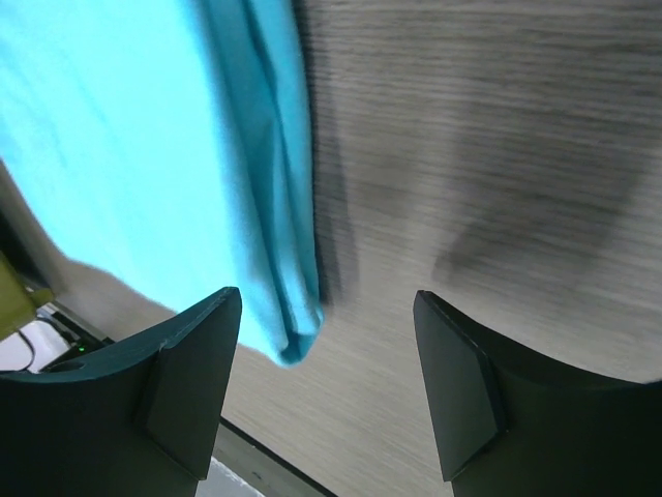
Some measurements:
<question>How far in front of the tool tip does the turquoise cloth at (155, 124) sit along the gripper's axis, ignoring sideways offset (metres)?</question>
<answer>0.056</answer>
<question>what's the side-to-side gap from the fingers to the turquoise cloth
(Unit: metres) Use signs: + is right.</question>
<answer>-0.067</answer>
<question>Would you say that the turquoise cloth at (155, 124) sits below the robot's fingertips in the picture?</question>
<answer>no</answer>
